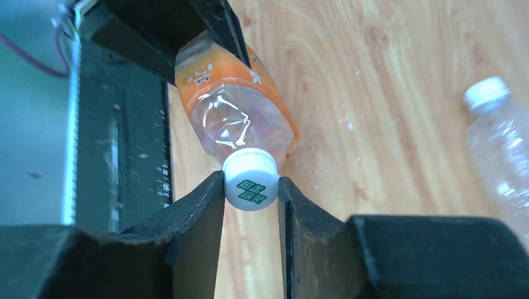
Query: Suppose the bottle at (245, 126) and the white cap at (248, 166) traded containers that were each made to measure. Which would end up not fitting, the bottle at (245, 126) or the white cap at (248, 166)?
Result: the bottle
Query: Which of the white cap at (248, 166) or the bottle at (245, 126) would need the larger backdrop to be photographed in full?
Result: the bottle
